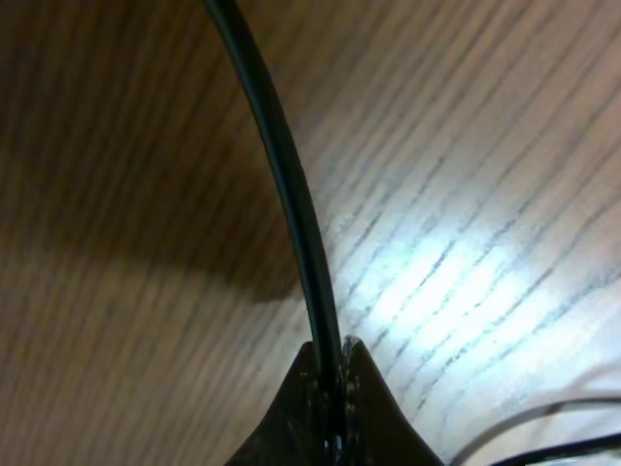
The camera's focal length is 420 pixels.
camera to point x=271, y=238 distance pls
Roughly is fine. 10 centimeters
What's the 3D distance point x=216, y=247 to point x=516, y=255? Roughly is fine. 7 centimeters
Between point x=64, y=418 and point x=392, y=187, how far is it? Roughly is fine. 11 centimeters
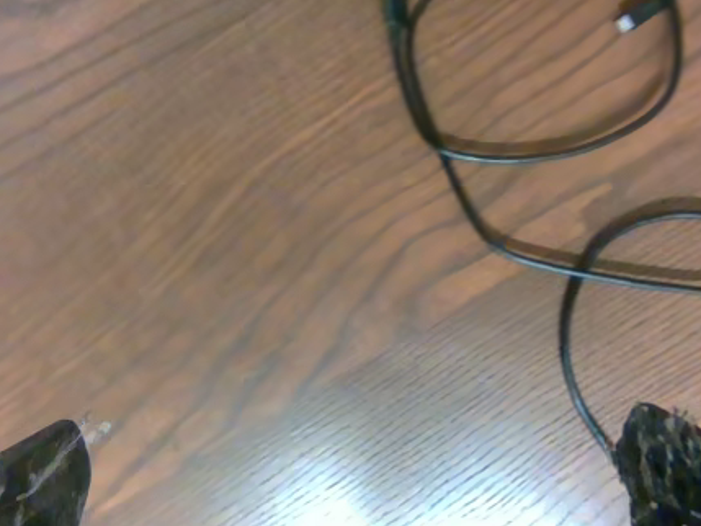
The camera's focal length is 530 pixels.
camera to point x=209, y=517 distance pls
Roughly is fine. 31 centimeters
What's the 3D distance point x=23, y=180 to point x=495, y=366? Roughly is fine. 29 centimeters
Between point x=342, y=219 and point x=38, y=383, how far is it? Roughly is fine. 21 centimeters
